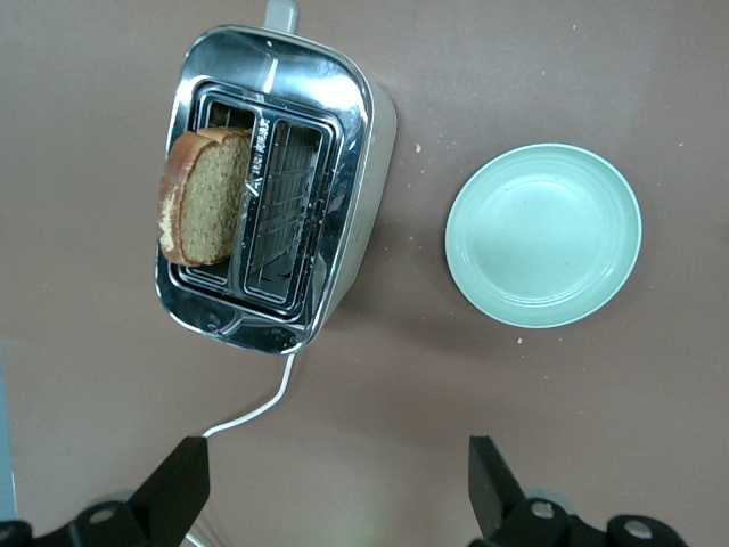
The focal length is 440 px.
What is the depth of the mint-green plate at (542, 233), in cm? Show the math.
Physical span ≈ 19.8 cm
Edge pixels: (445, 235), (640, 235)
Span in pixels = 640 - 445 = 195 px
Depth = focal length * physical span / span in pixels = 440 * 19.8 / 195 = 44.7 cm
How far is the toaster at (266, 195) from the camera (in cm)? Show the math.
Physical span ≈ 24.6 cm
Edge pixels: (231, 344), (303, 38)
Span in pixels = sqrt((303 - 231)^2 + (344 - 38)^2) = 314 px
Depth = focal length * physical span / span in pixels = 440 * 24.6 / 314 = 34.5 cm
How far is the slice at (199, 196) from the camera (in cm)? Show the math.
Physical span ≈ 10.2 cm
Edge pixels: (187, 265), (213, 128)
Span in pixels = sqrt((213 - 187)^2 + (265 - 128)^2) = 139 px
Depth = focal length * physical span / span in pixels = 440 * 10.2 / 139 = 32.3 cm
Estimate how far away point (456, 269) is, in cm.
49.5
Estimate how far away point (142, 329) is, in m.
0.609
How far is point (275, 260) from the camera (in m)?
0.381
